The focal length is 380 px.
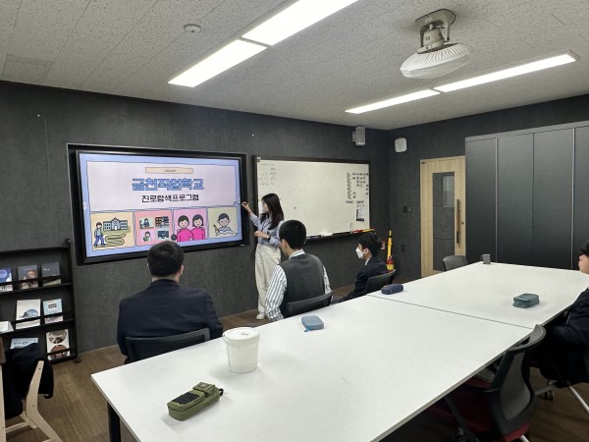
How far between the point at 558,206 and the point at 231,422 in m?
4.24

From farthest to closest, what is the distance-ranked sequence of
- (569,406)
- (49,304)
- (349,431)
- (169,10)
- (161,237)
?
(161,237), (49,304), (569,406), (169,10), (349,431)

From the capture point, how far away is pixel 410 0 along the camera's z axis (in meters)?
2.13

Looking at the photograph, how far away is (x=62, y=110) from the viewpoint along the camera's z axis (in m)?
3.53

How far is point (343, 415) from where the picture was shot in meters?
1.20

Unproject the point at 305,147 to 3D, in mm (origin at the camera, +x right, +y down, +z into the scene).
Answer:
(162, -1050, 5410)

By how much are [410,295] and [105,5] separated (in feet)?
8.51

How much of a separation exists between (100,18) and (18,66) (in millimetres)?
1204

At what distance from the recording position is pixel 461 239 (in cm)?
573

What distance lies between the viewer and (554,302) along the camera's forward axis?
7.83 ft

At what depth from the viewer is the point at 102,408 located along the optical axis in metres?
2.72

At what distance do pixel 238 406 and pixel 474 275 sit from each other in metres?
2.64

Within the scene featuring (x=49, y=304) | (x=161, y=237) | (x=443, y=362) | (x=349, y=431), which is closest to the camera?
(x=349, y=431)

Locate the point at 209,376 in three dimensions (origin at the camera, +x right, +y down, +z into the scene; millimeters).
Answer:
(-338, 619, 1499)

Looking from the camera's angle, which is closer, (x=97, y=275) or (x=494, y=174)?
(x=97, y=275)

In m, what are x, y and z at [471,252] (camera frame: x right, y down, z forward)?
(2.24, 0.40, 4.77)

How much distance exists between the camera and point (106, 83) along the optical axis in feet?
11.2

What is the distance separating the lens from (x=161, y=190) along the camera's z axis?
4.09m

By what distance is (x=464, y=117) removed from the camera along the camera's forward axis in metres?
5.59

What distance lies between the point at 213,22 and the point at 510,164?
3667mm

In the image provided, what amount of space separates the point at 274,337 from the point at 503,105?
4649 mm

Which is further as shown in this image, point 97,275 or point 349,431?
point 97,275

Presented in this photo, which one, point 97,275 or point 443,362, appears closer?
point 443,362
